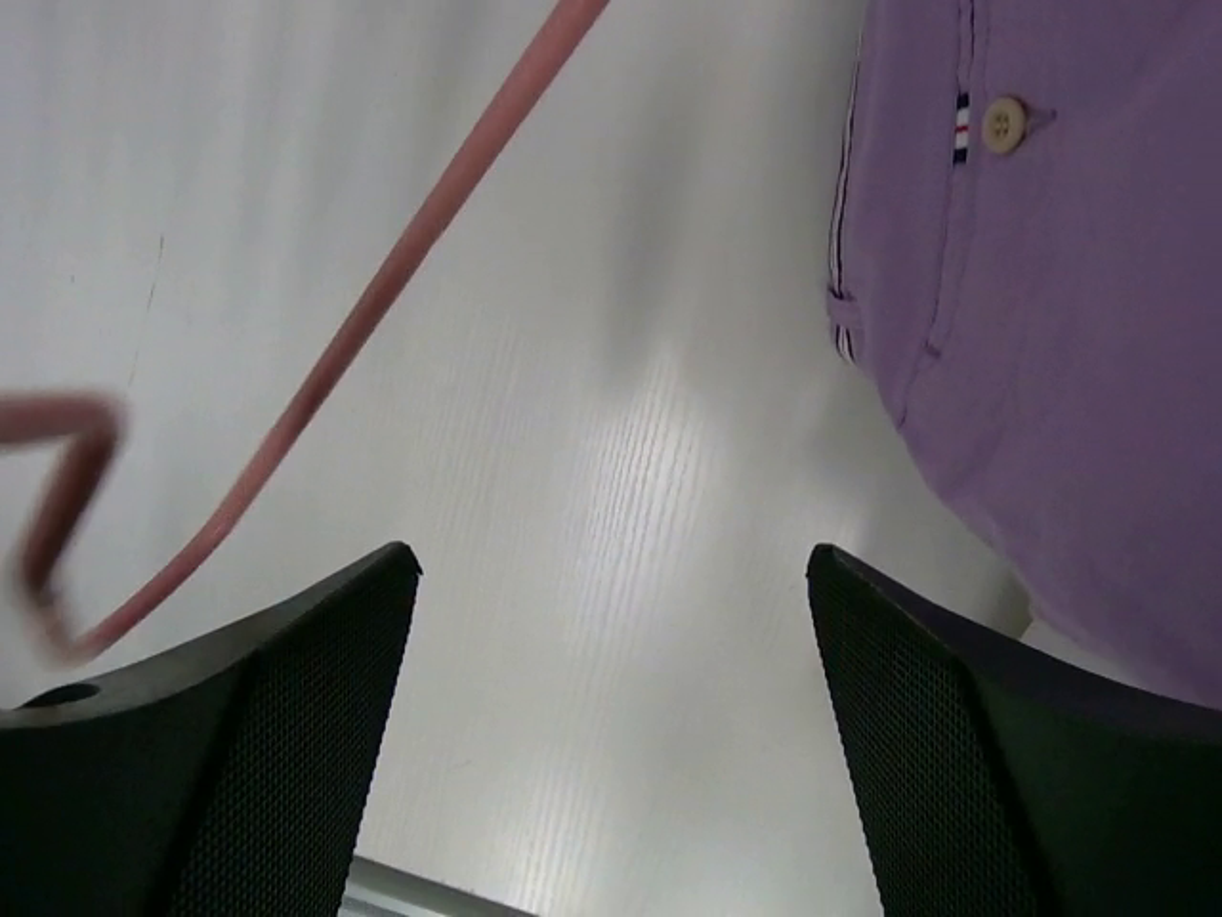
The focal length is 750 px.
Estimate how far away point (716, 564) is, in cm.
36.9
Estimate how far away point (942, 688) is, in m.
0.09
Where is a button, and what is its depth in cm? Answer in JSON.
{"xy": [1003, 128], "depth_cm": 20.8}
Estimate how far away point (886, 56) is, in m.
0.25
